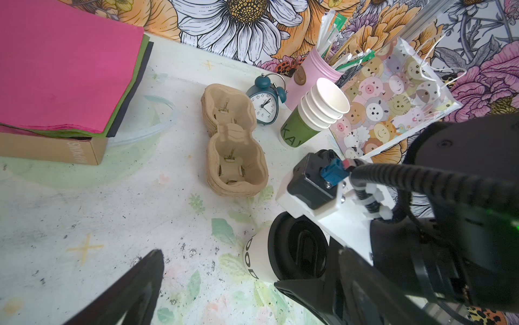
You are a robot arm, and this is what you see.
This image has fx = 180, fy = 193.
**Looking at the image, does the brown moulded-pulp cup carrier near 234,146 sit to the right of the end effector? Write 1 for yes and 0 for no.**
0

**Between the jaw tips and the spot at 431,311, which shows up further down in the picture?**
The spot at 431,311

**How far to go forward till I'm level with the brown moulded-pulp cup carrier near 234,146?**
Around 0.242 m

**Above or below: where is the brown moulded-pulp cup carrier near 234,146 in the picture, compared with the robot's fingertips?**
Above

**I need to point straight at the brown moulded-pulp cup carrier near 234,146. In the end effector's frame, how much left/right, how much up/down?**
0.030 m left and 0.046 m down

